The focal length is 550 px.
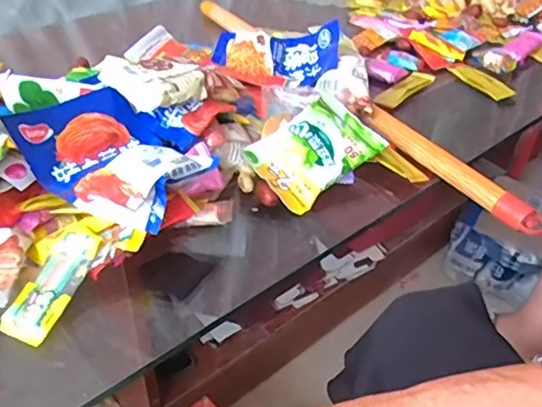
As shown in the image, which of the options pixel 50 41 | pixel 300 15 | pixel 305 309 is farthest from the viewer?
pixel 300 15

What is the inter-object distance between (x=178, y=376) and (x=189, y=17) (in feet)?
2.473

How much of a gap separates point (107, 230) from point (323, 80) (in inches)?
12.29

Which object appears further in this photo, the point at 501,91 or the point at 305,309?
the point at 305,309

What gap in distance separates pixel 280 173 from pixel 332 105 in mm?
100

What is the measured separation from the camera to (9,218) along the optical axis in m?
0.460

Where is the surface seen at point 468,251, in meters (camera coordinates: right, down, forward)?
(0.385, 0.094, 1.070)

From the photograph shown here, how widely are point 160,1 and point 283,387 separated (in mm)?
790

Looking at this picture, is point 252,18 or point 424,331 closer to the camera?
point 424,331

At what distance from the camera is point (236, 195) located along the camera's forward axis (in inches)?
21.78

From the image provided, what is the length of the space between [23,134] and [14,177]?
0.122ft

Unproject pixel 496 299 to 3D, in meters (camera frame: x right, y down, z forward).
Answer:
(0.441, 0.187, 1.073)

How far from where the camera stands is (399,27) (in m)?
0.848

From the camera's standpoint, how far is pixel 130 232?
435 millimetres

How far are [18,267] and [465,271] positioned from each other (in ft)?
2.917

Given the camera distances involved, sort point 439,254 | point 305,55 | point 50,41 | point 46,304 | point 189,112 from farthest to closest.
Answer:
point 439,254 > point 50,41 > point 305,55 > point 189,112 > point 46,304

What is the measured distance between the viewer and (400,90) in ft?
2.339

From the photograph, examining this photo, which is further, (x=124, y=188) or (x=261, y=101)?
(x=261, y=101)

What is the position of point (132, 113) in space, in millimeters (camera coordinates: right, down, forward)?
(-133, -86, 529)

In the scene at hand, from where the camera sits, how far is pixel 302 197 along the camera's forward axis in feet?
1.740

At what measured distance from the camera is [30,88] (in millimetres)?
515

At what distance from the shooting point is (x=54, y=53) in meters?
1.038

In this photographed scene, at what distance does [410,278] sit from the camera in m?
1.126
